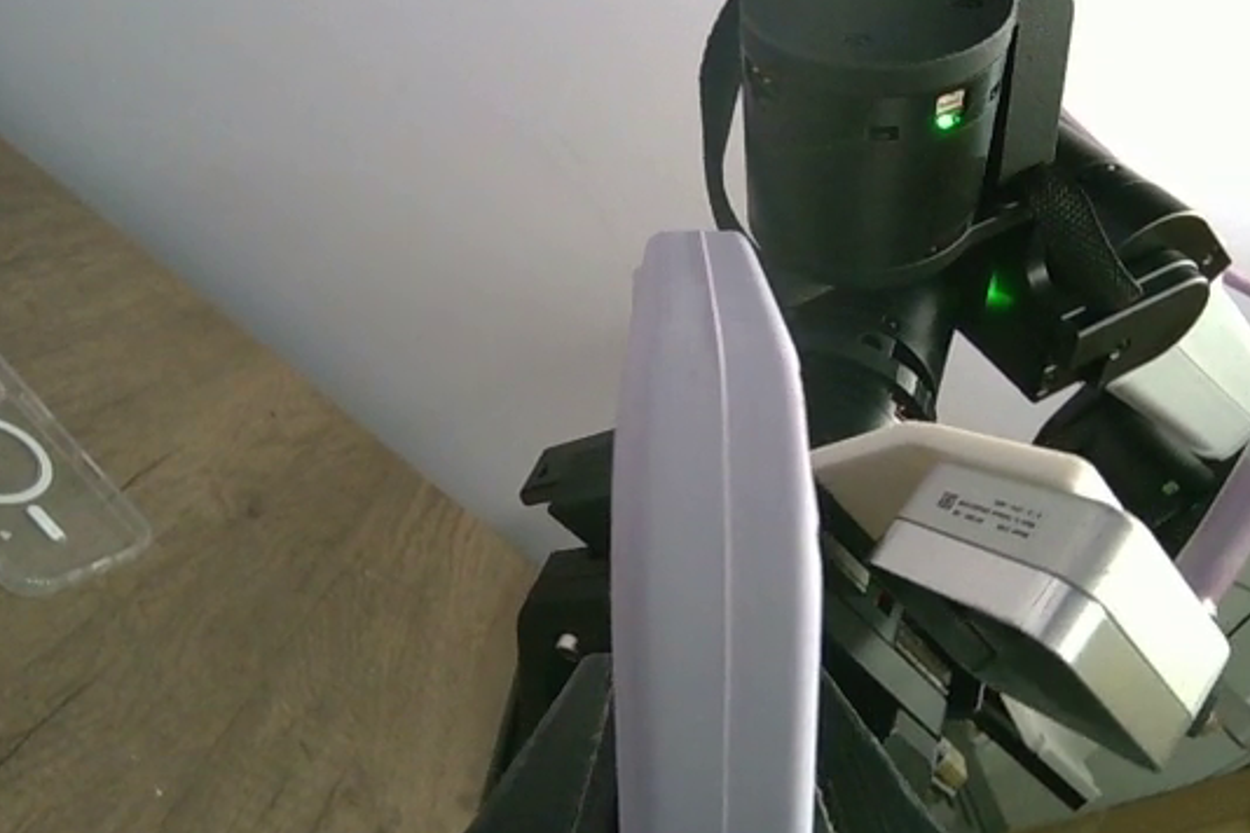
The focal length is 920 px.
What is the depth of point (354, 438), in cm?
67.4
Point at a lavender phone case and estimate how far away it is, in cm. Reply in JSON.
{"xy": [722, 551], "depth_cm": 5.9}
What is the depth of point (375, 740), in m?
0.475
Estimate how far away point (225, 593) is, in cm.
47.4
